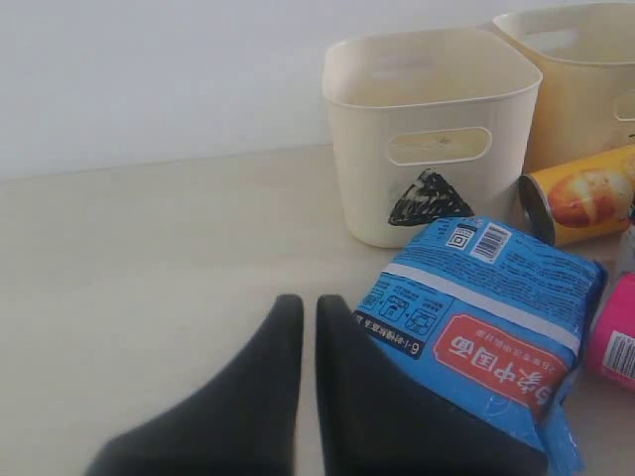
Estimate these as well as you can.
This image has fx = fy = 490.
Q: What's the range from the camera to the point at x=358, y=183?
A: 41.5 cm.
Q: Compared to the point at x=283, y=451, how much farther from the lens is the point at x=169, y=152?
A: 62.9 cm.
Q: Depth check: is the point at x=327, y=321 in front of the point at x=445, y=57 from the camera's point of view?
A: Yes.
